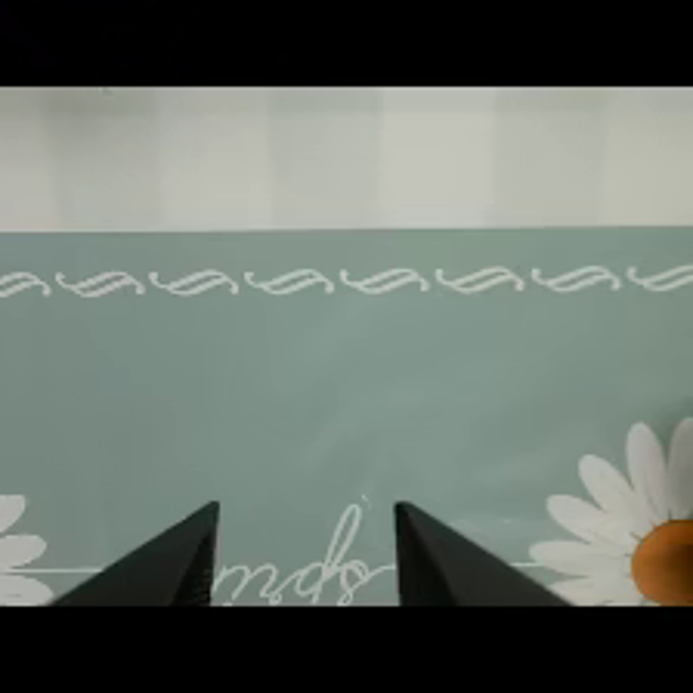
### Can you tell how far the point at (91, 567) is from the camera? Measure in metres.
0.303 metres

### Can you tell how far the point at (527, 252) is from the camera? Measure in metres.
0.272 metres

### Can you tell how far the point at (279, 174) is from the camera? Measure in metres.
0.265 metres

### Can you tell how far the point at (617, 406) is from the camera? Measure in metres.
0.286 metres

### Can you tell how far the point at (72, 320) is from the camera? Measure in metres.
0.278 metres

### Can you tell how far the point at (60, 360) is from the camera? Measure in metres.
0.282 metres

